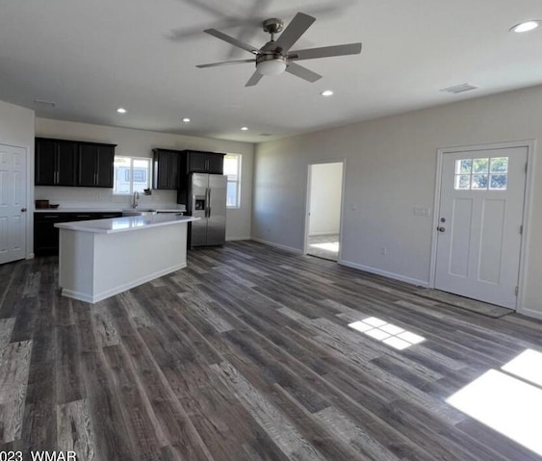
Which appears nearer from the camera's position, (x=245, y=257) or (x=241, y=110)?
(x=241, y=110)

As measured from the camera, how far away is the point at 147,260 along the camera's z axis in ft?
16.4

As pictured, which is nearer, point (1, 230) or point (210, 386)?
point (210, 386)

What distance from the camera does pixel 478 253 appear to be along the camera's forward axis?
438 cm

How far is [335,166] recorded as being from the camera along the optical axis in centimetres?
1077

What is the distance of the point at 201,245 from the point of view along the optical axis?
800 centimetres

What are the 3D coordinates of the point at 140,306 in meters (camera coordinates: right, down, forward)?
(-1.50, 0.87, 3.94)

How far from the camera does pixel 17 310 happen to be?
371 cm

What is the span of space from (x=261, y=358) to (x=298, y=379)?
421mm

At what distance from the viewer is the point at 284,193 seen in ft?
26.4

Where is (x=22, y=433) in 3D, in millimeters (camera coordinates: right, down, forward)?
(-1355, 1108, 1924)

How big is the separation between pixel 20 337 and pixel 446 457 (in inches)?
135

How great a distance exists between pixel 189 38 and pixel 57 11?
98 cm

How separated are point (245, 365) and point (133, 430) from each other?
37.0 inches

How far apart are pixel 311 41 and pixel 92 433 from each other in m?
3.23

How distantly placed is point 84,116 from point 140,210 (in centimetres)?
211

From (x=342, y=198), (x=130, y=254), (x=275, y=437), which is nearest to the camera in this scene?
(x=275, y=437)

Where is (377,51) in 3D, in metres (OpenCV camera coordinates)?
(0.99, -1.66, 2.98)

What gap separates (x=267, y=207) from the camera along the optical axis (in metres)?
8.69

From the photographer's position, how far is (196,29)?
2.75 metres

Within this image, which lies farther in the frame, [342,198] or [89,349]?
[342,198]

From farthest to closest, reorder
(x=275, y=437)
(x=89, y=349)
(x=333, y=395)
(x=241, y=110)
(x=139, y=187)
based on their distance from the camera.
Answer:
(x=139, y=187) → (x=241, y=110) → (x=89, y=349) → (x=333, y=395) → (x=275, y=437)

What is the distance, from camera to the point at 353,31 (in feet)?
8.62
